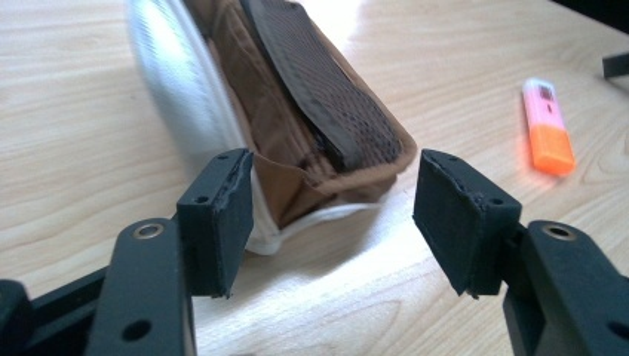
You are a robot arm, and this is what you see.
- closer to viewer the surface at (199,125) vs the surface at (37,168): the surface at (199,125)
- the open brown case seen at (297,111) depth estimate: 6.7 in
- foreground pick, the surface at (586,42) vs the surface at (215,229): the surface at (215,229)
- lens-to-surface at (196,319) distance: 5.6 in
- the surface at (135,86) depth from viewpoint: 9.5 in
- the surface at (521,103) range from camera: 11.6 in
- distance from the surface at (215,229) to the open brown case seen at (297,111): 4.3 in
